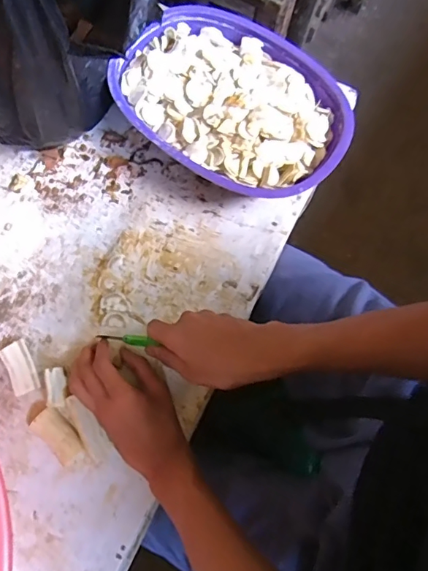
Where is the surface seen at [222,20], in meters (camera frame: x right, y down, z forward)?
(0.010, -0.352, 0.597)

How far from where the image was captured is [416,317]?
0.40 m

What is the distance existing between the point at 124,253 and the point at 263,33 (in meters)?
0.33

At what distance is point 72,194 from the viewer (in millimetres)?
585

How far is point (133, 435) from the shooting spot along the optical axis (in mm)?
472

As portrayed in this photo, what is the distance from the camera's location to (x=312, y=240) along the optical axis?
4.059 ft

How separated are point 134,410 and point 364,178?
108.5 centimetres

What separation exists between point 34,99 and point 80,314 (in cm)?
24.2

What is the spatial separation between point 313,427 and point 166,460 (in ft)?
0.62

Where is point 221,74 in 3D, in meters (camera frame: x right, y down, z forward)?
(0.008, -0.267, 0.570)

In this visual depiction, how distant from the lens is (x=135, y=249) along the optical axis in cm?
56.8

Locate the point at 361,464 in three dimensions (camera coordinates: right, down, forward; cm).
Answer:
(13.9, 16.8, 48.0)

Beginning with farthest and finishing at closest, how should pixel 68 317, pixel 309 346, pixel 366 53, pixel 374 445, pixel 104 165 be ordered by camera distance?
pixel 366 53 → pixel 104 165 → pixel 68 317 → pixel 374 445 → pixel 309 346

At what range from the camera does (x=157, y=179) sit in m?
0.60

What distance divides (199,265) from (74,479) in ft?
0.89

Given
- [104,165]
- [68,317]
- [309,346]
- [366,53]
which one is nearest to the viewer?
[309,346]

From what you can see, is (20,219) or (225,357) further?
(20,219)

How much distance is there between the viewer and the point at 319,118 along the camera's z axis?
565 millimetres

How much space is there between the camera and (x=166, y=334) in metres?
0.48

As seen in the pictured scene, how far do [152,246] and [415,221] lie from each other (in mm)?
975

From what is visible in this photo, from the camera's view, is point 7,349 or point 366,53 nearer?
point 7,349

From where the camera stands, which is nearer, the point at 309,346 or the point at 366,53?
the point at 309,346

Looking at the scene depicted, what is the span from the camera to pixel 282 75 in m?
0.58
